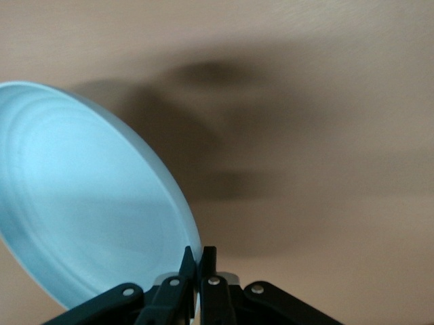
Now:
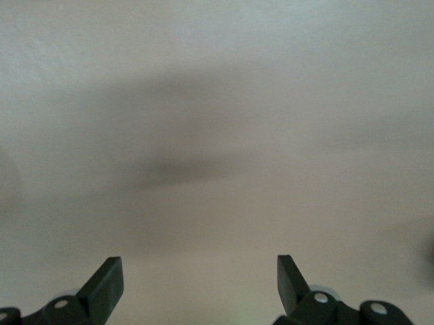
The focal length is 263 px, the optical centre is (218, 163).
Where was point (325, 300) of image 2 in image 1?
on the gripper
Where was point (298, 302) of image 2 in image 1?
on the gripper
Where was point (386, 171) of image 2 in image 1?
[301, 261]
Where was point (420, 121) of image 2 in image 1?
[340, 209]
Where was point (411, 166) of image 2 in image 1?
[334, 260]
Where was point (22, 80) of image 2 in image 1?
out of view
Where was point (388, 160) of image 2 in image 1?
[301, 249]
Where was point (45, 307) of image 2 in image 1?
on the gripper
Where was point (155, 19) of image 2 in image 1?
out of view
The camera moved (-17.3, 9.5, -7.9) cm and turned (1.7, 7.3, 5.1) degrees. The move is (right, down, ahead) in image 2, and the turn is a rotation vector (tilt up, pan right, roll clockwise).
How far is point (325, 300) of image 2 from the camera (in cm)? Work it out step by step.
In image 1: it moves with the camera, so can't triangulate
Depth by eye ≈ 10.1 cm
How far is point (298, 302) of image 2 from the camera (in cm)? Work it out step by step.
In image 1: it moves with the camera, so can't triangulate
Depth by eye ≈ 11.1 cm
